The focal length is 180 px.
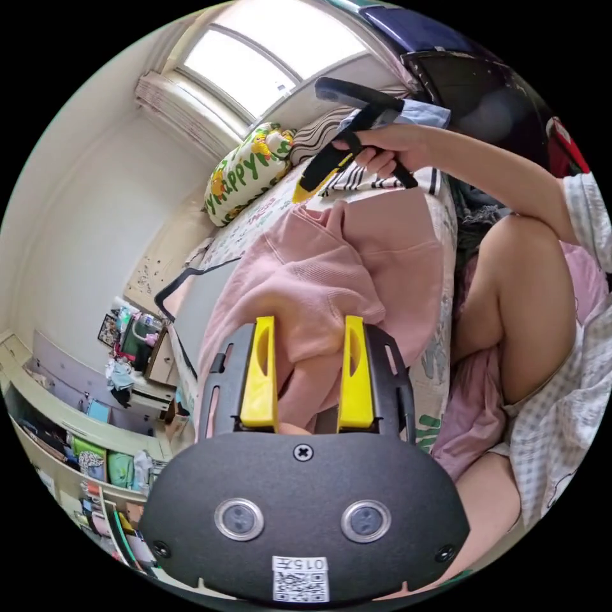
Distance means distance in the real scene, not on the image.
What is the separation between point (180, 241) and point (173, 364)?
58.45 inches

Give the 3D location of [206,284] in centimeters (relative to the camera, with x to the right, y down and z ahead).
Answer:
(-63.4, -16.7, 99.5)

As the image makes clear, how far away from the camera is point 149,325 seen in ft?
4.854

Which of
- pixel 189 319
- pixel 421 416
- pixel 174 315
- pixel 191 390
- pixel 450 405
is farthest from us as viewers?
pixel 174 315

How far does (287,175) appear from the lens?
1163 millimetres

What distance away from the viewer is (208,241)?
1720 mm

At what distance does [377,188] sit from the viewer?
397 mm

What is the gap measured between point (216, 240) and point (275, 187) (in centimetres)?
89.6

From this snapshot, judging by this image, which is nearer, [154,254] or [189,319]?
[189,319]

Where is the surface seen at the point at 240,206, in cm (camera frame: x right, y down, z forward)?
(-69.1, -105.7, 154.4)

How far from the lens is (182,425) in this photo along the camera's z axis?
56.15 inches

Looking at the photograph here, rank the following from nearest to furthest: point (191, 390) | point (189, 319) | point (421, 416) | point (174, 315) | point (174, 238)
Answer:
point (421, 416) → point (191, 390) → point (189, 319) → point (174, 315) → point (174, 238)

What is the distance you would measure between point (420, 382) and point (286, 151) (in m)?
1.688

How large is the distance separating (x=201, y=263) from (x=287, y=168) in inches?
48.34

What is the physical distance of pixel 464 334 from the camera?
13.37 inches

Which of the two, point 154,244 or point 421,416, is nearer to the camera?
point 421,416

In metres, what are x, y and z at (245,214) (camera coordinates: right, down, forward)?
(-0.525, -0.812, 1.312)

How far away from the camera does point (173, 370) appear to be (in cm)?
151.6

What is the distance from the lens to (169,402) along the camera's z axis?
5.037ft

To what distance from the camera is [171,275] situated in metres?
1.781

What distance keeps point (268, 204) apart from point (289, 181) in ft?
0.776

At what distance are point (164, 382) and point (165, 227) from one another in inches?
72.76
